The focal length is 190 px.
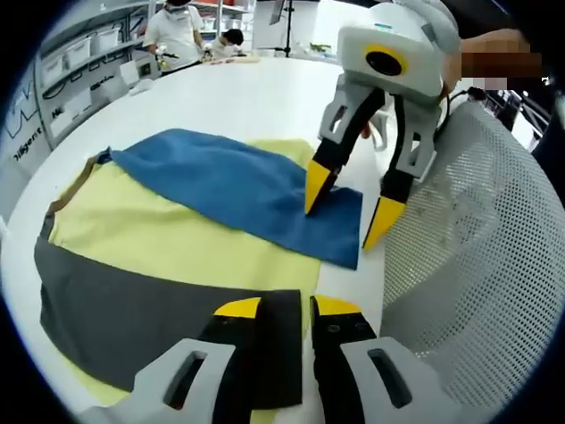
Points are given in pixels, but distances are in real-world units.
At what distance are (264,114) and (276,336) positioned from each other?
33.8cm

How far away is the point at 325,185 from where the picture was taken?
0.527 feet

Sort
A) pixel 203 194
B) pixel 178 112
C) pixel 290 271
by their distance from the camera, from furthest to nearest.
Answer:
pixel 178 112, pixel 203 194, pixel 290 271

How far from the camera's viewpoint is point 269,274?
0.444ft

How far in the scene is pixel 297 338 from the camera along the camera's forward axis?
0.345 ft

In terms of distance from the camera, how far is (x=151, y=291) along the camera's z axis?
4.41 inches

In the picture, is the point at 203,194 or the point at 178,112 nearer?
the point at 203,194

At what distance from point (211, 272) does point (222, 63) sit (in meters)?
1.392

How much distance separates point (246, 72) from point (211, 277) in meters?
0.831

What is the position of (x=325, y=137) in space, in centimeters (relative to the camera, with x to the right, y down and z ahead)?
(3.6, -6.3, 14.8)

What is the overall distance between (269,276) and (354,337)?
8.2 centimetres

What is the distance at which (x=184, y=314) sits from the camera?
0.106m

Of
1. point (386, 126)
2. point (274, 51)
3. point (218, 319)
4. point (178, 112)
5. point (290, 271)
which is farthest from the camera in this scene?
point (274, 51)

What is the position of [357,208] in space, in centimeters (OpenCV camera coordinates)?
(7.5, -0.4, 18.1)

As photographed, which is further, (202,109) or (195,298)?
(202,109)

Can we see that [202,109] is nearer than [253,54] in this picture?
Yes

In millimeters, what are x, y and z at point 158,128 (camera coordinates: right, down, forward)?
(-241, -159, 283)

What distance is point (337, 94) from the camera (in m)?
0.136

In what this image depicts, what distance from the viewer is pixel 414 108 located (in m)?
0.101

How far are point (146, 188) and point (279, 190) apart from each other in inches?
5.76

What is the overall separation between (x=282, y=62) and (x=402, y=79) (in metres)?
1.348

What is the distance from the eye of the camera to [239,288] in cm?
12.4

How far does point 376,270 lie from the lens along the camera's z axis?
143 millimetres
